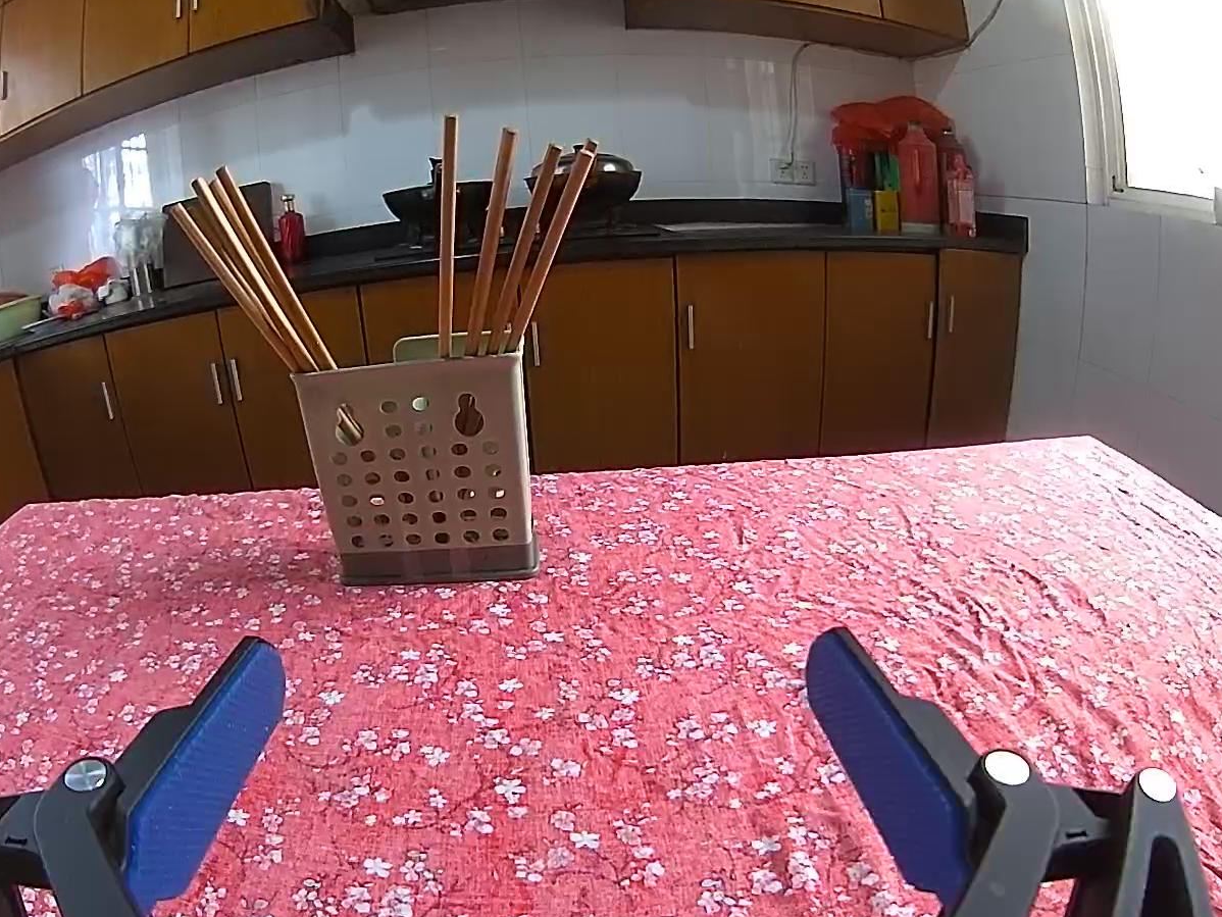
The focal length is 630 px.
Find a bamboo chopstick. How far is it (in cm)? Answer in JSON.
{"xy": [533, 211], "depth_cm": 28.5}
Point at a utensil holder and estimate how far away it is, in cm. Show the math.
Location: (425, 497)
Edges: (404, 339), (426, 581)
Size in pixels = √((426 − 404)² + (581 − 339)²) = 243 px
Actual size ≈ 15.5 cm
Depth = focal length × actual size ÷ size in pixels = 630 × 15.5 ÷ 243 = 40.2 cm
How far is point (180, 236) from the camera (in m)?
1.748
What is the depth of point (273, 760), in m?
0.247
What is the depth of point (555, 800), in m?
0.228
